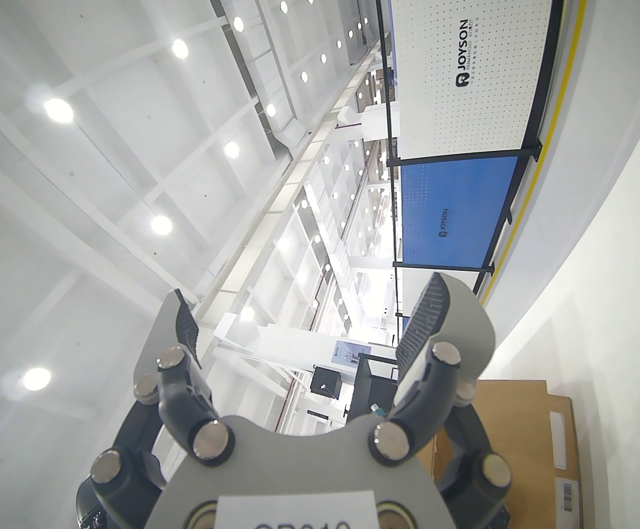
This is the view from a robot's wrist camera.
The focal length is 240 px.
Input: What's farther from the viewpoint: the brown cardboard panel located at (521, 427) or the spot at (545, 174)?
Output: spot at (545, 174)
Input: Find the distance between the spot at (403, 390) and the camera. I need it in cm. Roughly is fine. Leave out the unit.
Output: 8
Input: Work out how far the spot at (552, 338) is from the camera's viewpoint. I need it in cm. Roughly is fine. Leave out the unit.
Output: 40
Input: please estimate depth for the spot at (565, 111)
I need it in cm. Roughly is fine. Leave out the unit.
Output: 147
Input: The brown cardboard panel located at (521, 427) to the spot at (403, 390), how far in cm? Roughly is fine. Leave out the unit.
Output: 39
